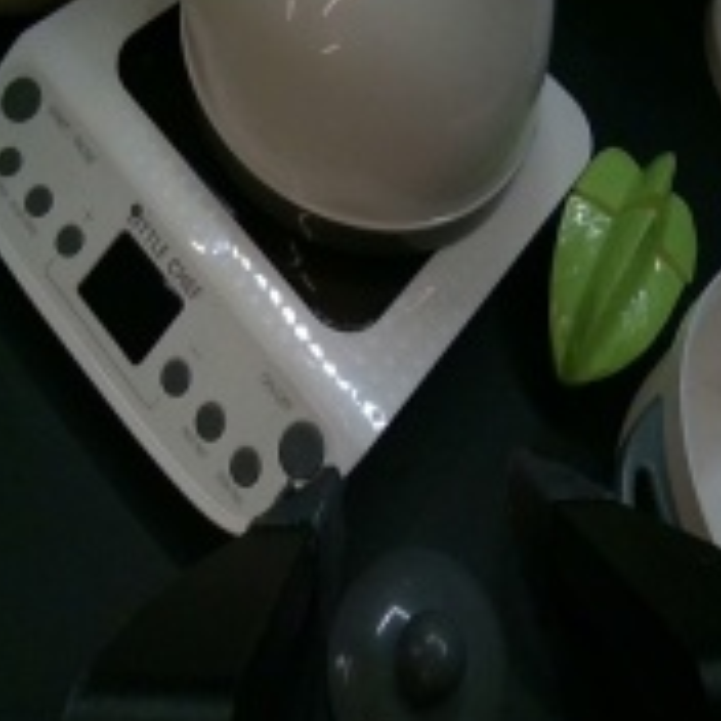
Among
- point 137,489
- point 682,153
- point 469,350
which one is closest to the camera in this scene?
point 137,489

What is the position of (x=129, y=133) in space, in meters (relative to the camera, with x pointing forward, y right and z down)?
(0.194, -0.067, -0.050)

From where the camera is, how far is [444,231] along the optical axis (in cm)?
19.1

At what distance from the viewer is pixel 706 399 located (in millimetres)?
224

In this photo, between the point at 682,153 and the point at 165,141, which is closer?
the point at 165,141

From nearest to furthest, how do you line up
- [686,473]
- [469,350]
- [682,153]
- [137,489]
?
[686,473]
[137,489]
[469,350]
[682,153]

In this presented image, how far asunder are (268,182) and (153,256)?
3.6 centimetres

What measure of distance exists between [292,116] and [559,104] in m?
0.103

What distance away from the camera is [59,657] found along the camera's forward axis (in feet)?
0.555

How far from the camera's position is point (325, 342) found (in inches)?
7.15

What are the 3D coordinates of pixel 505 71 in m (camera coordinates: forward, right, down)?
(0.181, 0.041, -0.060)

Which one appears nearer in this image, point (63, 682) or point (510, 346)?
point (63, 682)

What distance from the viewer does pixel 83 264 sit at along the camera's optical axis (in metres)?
0.185

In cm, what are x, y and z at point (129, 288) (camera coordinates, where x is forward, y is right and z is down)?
(18.3, -6.4, -1.5)

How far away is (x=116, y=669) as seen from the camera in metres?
0.076

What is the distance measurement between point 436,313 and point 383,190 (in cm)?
3.1

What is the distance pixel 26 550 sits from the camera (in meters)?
0.179

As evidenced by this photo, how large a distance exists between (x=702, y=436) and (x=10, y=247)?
8.89 inches

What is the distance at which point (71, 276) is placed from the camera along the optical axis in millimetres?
184

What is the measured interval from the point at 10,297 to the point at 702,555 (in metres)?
0.203

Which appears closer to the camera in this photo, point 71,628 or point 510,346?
point 71,628

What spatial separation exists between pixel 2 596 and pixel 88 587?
0.022m

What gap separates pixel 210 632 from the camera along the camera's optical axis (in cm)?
8.2
